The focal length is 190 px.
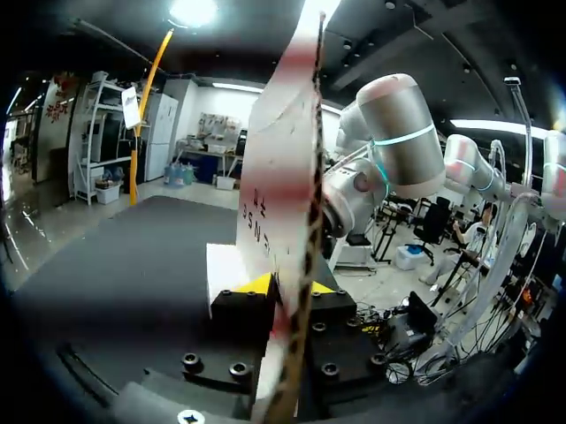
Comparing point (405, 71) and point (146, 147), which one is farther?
point (146, 147)

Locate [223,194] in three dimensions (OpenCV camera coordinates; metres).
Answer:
(-1.224, -0.249, 3.600)

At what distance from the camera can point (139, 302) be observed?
0.679 ft

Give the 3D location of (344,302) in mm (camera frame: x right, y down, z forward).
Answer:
(28, 44, 75)

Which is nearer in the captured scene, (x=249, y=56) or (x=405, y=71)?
(x=405, y=71)

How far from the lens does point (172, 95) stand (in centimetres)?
353.2

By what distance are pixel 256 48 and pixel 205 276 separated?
4.400m

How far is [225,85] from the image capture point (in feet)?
12.740

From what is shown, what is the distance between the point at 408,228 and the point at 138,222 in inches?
217.78

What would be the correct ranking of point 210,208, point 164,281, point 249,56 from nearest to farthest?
point 164,281, point 210,208, point 249,56

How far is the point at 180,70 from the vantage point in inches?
131.24

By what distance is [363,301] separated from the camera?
1.397 metres

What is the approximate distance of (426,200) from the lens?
187.60 inches

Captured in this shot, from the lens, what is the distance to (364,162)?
280 mm

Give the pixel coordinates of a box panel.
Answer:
[283, 177]

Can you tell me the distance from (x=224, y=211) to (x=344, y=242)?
1.425 metres

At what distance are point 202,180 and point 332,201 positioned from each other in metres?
4.534

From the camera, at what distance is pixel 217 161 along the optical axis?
13.756 ft
